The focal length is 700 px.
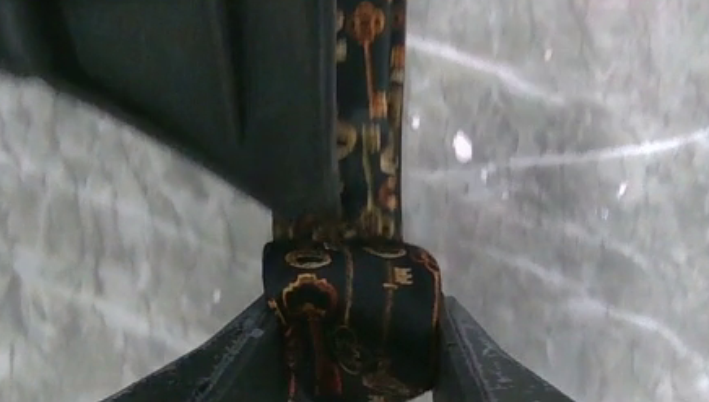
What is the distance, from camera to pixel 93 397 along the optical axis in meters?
0.20

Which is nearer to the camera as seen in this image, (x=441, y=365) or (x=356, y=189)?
(x=441, y=365)

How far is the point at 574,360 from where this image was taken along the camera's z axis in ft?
0.61

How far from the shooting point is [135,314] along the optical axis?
0.662 ft

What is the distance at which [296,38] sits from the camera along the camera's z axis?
0.16 metres

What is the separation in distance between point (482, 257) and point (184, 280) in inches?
3.34

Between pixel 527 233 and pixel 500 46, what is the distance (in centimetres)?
5.7

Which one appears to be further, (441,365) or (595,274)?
(595,274)

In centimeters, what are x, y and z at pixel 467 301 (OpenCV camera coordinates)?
(3.2, 2.8, 19.3)

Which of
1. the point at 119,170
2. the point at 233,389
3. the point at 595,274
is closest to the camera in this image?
the point at 233,389

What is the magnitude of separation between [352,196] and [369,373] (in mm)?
68

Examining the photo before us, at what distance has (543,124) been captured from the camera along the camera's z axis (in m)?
0.20

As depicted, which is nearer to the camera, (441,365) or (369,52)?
(441,365)

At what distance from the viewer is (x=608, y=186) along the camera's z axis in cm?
19.5

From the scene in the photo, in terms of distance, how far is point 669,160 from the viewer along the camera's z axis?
0.20 metres

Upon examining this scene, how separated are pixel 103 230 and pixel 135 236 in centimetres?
1.0

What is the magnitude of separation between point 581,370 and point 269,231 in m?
0.10

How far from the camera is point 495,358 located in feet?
0.34

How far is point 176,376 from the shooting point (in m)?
0.10

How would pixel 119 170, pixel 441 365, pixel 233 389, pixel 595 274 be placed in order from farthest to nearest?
pixel 119 170 → pixel 595 274 → pixel 441 365 → pixel 233 389

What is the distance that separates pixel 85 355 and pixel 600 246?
148 millimetres

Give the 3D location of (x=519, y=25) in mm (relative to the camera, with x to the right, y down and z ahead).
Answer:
(50, -52, 209)

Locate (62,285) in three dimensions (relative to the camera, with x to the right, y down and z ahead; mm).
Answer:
(-84, 25, 206)
